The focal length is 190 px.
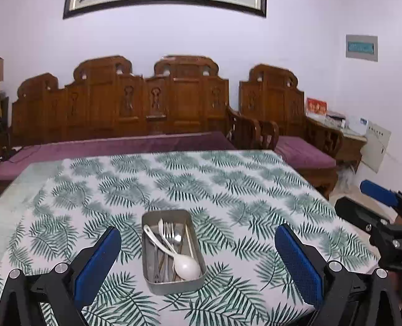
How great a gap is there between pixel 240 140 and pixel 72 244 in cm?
114.6

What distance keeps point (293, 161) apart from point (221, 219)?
85.7 centimetres

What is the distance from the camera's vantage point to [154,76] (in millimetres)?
1409

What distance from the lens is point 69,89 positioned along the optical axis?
1273 mm

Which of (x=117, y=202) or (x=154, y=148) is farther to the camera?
(x=154, y=148)

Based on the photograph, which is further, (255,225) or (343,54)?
(343,54)

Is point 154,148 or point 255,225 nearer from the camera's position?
point 255,225

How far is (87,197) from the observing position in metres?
0.569

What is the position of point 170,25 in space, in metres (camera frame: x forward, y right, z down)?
(1.270, -0.241, -1.142)

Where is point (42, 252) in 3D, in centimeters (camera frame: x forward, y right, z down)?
(33.7, -42.1, 23.1)

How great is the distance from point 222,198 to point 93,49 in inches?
61.90

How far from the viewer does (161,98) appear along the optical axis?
145.7cm

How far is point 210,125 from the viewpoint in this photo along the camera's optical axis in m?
1.572

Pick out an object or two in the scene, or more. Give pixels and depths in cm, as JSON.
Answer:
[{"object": "wooden bench", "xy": [149, 101], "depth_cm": 144.3}, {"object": "metal tray", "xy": [172, 283], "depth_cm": 29.8}, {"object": "leaf-print tablecloth", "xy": [230, 197], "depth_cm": 63.0}, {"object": "fork", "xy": [168, 231], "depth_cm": 46.3}, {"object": "white spoon", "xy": [186, 267], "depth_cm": 35.1}]

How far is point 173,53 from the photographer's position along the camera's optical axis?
138.0 cm

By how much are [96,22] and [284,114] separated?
1.906 meters

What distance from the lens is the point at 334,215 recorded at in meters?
0.552

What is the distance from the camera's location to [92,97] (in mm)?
1336
